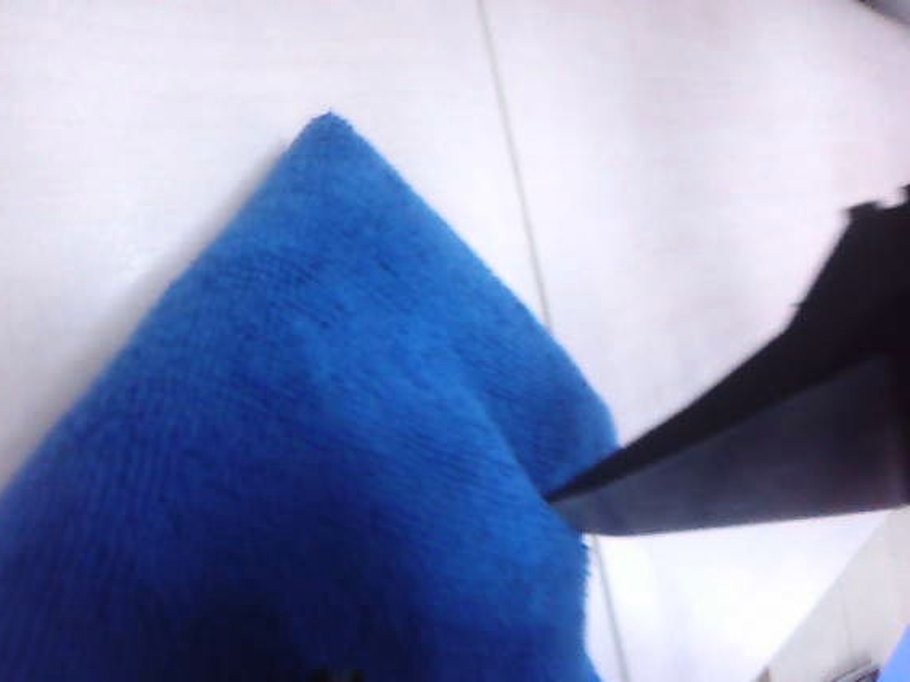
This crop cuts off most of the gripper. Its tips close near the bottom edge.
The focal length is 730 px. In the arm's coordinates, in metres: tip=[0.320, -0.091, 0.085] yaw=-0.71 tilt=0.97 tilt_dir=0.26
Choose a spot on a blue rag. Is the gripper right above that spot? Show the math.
Blue rag: pixel (293, 486)
Spot straight below the gripper: (268, 664)
Error right in the picture ≈ 0.005 m
Error up in the picture ≈ 0.027 m
Picture right, in the arm's axes = (cos(yaw), sin(yaw)) = (cos(-0.71), sin(-0.71)) = (0.758, -0.652)
Picture up, in the arm's axes = (-sin(yaw), cos(yaw)) = (0.652, 0.758)
Move = error right × picture right + error up × picture up = 0.005 × (0.758, -0.652) + 0.027 × (0.652, 0.758) = (0.021, 0.017) m
New position = tip + move = (0.320, -0.091) + (0.021, 0.017) = (0.341, -0.074) m
Distance to move = √(0.021² + 0.017²) = 0.027 m
Lined up (within 0.02 m)? 0.027 ≥ 0.02, so no
